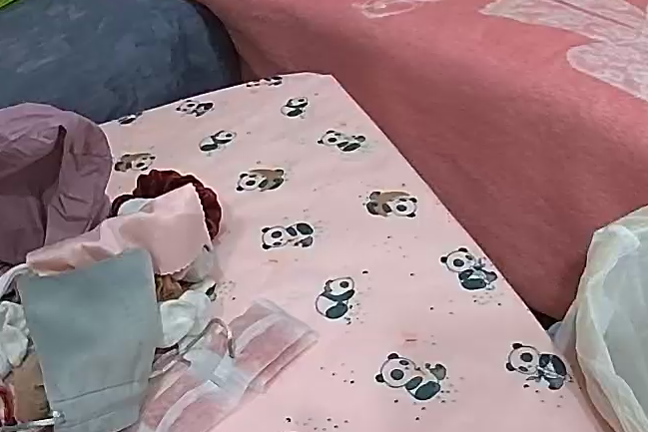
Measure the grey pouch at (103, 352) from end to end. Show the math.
True size ≈ 8.5 cm
Opposite edges: (83, 267), (121, 429)
Apparent size = √((121 − 83)² + (429 − 267)²) = 166 px
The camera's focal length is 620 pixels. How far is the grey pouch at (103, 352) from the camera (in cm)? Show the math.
Distance = focal length × true size / apparent size = 620 × 8.5 / 166 = 31.7 cm
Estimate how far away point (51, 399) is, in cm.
26.8
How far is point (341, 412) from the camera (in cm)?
31.4
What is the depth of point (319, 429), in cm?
30.9
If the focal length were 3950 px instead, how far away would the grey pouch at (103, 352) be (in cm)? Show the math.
Distance = focal length × true size / apparent size = 3950 × 8.5 / 166 = 202.3 cm
